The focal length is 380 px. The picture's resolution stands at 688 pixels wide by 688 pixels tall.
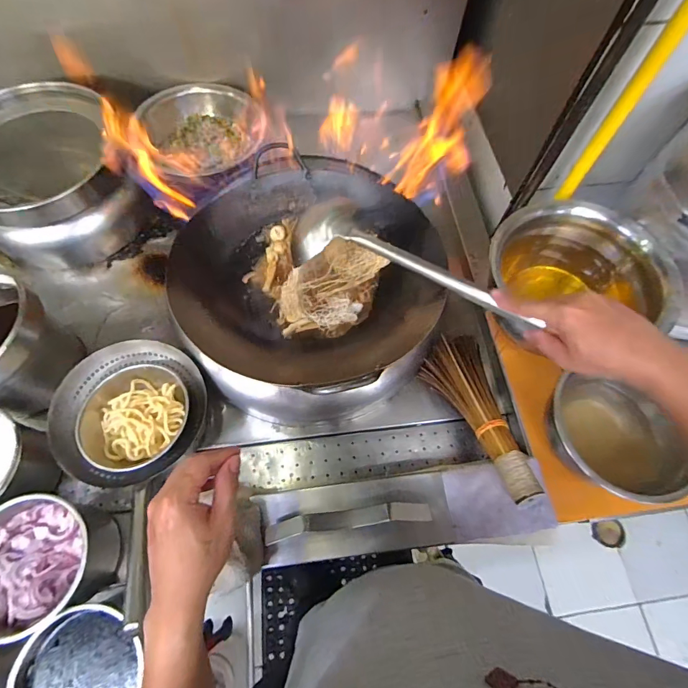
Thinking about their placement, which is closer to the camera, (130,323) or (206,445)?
(206,445)

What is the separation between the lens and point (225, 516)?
13.86 inches

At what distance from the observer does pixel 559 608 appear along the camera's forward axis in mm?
1211

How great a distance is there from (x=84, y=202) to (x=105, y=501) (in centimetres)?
55.8

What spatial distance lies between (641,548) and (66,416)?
64.05 inches

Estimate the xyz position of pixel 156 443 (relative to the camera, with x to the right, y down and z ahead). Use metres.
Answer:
(-0.299, 0.158, 0.610)

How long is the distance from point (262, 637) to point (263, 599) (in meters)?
0.096

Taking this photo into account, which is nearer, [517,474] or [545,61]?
[517,474]

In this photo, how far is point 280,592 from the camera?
122.3 centimetres

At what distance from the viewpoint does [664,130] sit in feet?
2.135

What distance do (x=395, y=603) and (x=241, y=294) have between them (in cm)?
51.0

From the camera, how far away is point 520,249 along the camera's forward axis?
66.2 centimetres

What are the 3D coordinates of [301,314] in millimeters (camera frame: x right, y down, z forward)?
(-73, -51, 655)

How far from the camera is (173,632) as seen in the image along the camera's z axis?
31.3 centimetres

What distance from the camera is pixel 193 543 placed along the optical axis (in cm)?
32.6

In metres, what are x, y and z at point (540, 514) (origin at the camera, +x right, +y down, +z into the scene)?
(0.293, 0.253, 0.569)

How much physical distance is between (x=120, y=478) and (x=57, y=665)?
0.226 m

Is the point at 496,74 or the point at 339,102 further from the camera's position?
the point at 496,74

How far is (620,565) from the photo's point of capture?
124.7cm

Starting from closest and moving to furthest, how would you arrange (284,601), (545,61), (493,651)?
(493,651), (545,61), (284,601)

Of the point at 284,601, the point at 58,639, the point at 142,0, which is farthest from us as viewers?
the point at 284,601

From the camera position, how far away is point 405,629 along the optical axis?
32.7cm

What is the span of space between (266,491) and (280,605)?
0.805m
